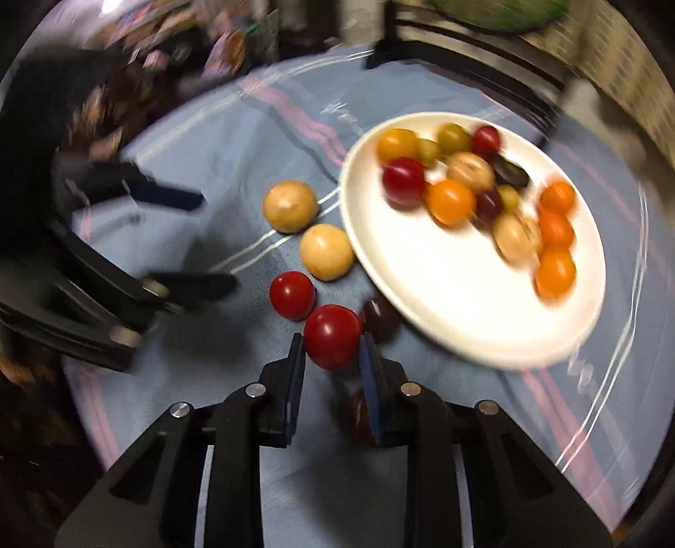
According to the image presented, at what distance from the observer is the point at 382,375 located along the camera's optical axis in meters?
0.087

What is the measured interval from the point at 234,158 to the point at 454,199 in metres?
0.230

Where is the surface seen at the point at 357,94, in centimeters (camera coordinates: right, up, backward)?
(3.2, 25.6, -30.1)

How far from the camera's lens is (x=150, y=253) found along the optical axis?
21.0 cm

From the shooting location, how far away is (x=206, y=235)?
0.211 m

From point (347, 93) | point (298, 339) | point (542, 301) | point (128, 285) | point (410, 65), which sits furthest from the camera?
point (410, 65)

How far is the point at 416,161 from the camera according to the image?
17.4cm

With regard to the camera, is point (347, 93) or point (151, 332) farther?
point (347, 93)

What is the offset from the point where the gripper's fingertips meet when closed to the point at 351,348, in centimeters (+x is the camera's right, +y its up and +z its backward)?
(0.7, 0.1, 0.6)

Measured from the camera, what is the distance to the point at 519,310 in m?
0.155

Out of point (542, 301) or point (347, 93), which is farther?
point (347, 93)

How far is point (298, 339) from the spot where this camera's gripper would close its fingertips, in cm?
2.4

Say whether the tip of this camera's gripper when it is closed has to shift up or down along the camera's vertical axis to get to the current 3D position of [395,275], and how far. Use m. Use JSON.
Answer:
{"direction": "up", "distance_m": 0.036}

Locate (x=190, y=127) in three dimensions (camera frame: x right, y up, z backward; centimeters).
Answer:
(-22.4, 23.1, -30.9)

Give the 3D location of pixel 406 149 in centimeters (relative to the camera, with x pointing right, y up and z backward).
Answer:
(5.8, 10.1, -18.5)

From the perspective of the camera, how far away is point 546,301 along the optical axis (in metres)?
0.154

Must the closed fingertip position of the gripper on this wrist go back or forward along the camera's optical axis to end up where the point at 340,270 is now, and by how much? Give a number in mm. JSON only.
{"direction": "forward", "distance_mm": 40}

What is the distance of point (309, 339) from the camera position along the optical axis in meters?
0.124

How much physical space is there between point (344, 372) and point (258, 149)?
244 millimetres

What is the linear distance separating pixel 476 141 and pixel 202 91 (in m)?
1.947

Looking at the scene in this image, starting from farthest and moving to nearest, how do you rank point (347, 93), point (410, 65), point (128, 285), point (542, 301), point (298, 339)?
point (410, 65) > point (347, 93) > point (542, 301) > point (298, 339) > point (128, 285)

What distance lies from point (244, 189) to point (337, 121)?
0.134 m

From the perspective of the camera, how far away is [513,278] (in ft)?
0.547

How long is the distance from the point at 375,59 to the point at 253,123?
0.285 metres

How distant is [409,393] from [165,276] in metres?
0.106

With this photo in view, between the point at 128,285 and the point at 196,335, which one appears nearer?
the point at 128,285

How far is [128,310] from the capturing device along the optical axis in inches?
2.90
